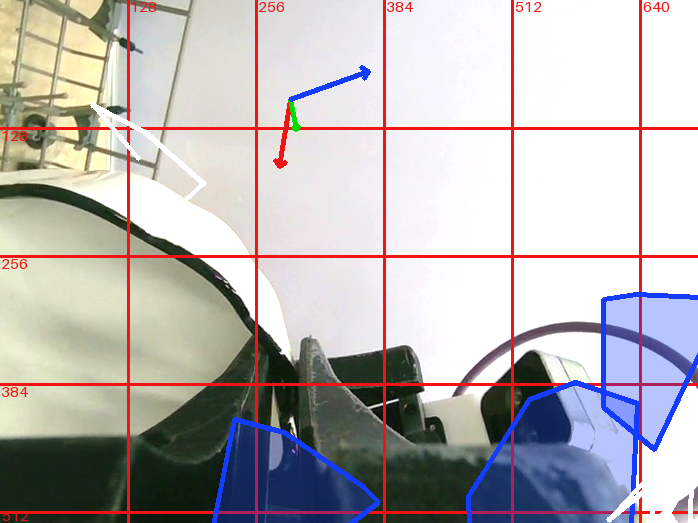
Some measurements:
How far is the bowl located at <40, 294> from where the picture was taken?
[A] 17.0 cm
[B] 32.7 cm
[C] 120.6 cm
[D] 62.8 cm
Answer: [A]
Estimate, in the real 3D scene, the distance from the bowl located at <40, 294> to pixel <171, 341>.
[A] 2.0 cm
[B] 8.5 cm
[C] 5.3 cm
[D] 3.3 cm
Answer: [C]
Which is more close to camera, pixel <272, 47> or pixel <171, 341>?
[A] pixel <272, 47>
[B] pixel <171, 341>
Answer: [B]
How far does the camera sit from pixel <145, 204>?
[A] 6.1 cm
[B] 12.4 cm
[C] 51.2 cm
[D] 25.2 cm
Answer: [B]
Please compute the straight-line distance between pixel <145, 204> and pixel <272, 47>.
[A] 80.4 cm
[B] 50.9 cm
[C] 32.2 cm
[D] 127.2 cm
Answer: [B]
